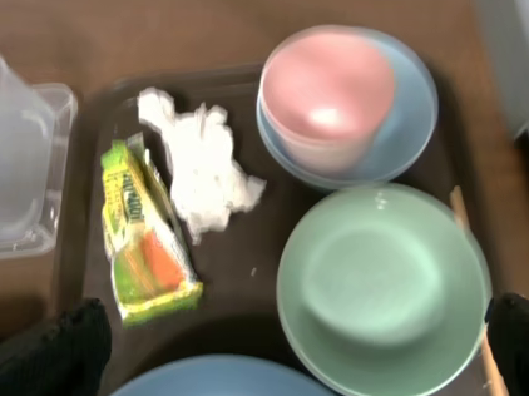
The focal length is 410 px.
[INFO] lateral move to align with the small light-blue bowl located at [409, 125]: 77 mm right.
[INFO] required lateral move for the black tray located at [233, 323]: Left.
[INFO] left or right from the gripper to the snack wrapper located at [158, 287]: Left.
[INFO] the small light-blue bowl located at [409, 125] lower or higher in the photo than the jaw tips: Higher.
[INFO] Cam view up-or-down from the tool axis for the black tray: Down.
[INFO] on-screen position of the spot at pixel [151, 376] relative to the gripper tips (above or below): Below.
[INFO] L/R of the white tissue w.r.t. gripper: Left.
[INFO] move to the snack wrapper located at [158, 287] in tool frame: 93 mm left, 117 mm down, 143 mm forward.
